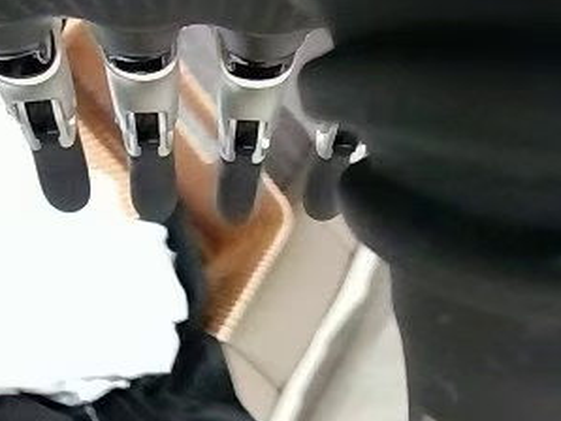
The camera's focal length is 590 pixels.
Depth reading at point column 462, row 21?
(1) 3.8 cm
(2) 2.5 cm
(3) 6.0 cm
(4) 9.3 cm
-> (3) 6.0 cm
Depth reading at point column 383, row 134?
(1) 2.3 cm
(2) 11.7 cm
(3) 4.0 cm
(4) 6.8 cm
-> (4) 6.8 cm
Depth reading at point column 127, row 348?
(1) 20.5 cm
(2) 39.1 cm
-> (2) 39.1 cm
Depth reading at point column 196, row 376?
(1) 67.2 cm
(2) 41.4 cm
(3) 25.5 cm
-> (2) 41.4 cm
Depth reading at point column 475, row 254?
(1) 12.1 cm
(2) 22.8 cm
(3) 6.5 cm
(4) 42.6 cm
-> (3) 6.5 cm
